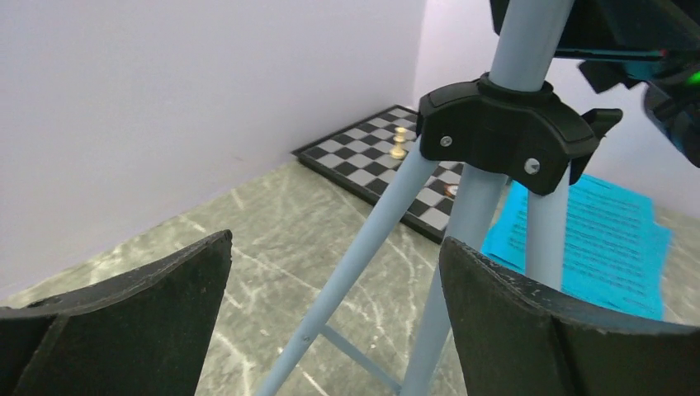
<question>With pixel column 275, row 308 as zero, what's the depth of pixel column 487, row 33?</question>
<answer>0.290 meters</answer>
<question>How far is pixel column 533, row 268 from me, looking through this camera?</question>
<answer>0.150 meters</answer>
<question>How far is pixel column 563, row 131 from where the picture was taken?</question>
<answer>0.117 meters</answer>
